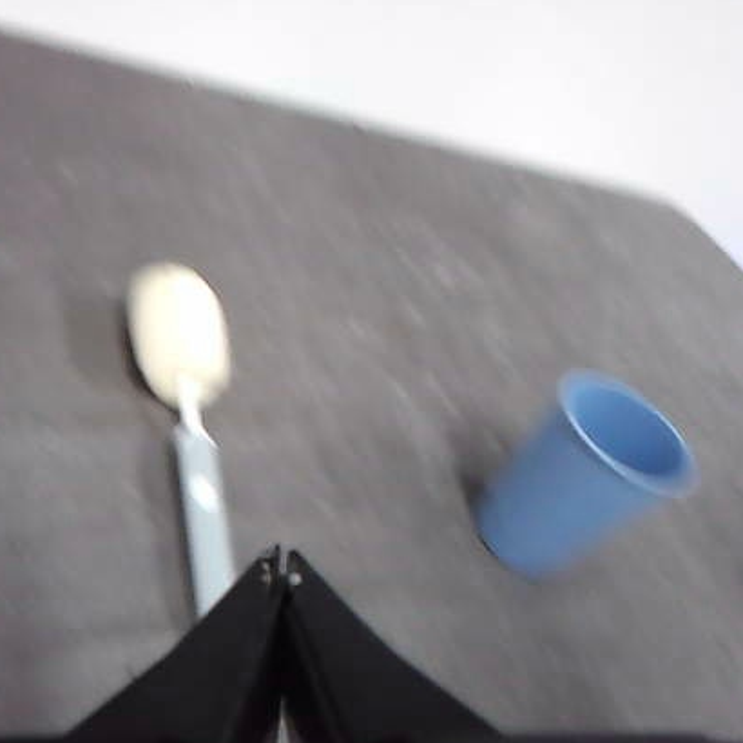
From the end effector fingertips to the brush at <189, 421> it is 319 millimeters.
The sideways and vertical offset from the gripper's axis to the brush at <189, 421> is 49 millimeters to the left and 89 millimeters down.
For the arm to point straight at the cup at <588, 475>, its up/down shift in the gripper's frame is 112 millimeters down.
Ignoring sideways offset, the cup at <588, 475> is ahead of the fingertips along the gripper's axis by 282 millimeters.
